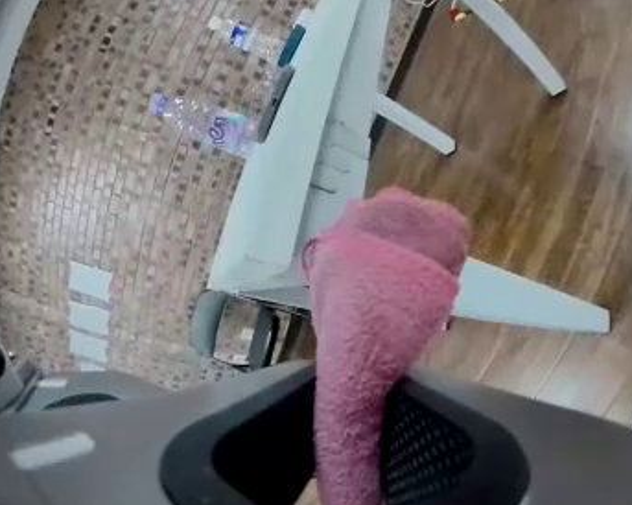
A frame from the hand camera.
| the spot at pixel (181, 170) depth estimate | 152.8 centimetres |
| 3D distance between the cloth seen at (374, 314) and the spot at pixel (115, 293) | 211.1 centimetres |
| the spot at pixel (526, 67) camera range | 73.9 centimetres |
